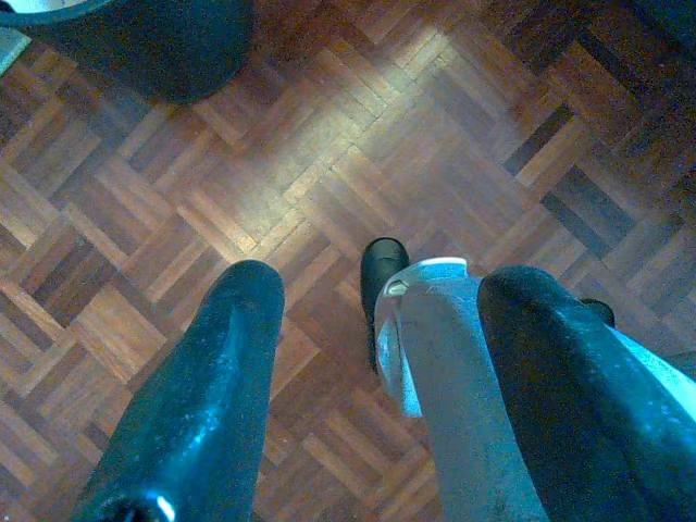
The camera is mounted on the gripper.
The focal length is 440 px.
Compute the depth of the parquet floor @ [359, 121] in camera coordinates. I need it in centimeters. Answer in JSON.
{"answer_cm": 64.0}

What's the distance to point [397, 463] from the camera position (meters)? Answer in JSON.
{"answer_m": 0.655}

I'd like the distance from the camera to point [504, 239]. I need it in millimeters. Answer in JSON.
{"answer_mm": 644}

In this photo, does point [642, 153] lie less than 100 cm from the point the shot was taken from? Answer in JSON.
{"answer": true}

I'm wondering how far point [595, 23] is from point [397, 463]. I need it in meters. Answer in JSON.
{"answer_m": 0.710}

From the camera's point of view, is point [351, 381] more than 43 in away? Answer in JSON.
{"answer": false}

